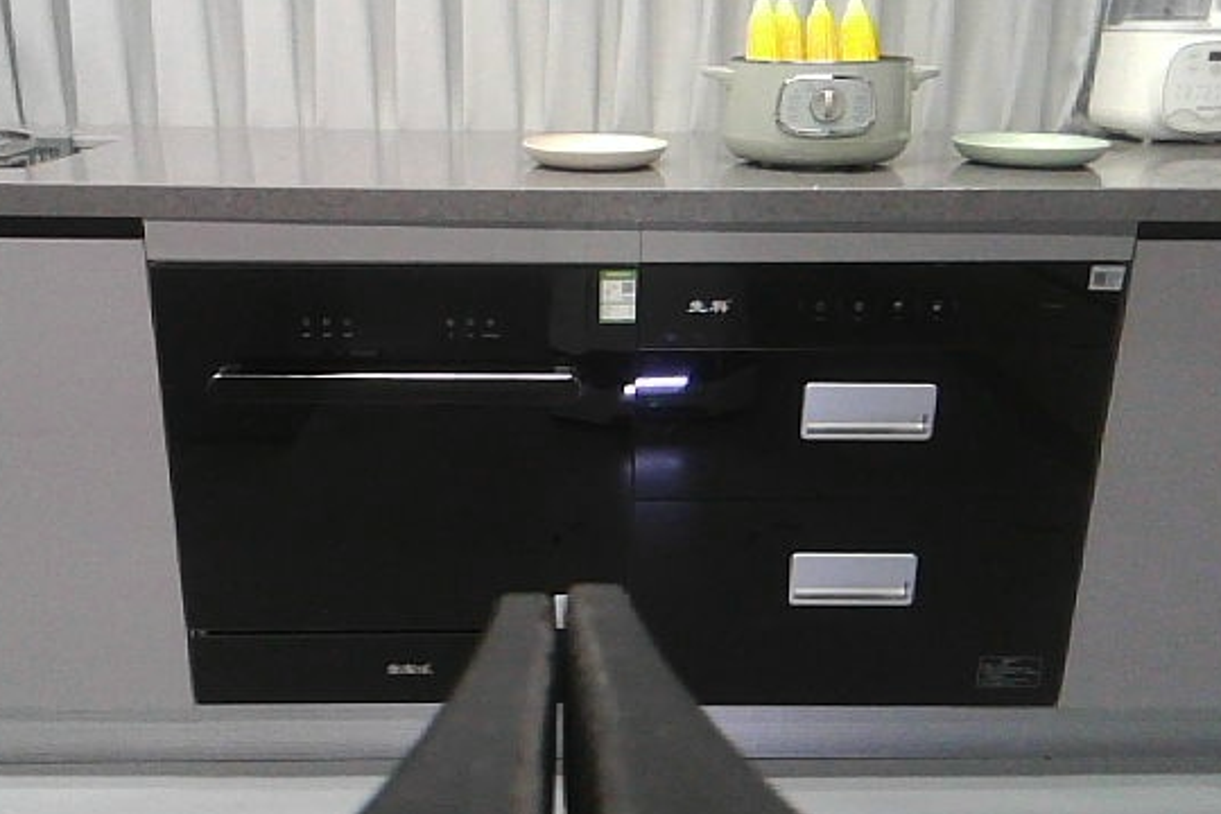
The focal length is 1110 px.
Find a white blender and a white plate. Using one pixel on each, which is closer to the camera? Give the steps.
White blender: pixel (1176, 68), depth ≈ 165.5 cm
White plate: pixel (559, 150), depth ≈ 142.3 cm
Compare the depths: 142.3 < 165.5
Closer to the camera: white plate
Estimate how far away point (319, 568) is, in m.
1.462
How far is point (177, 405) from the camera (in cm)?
138.4
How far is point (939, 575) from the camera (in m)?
1.475
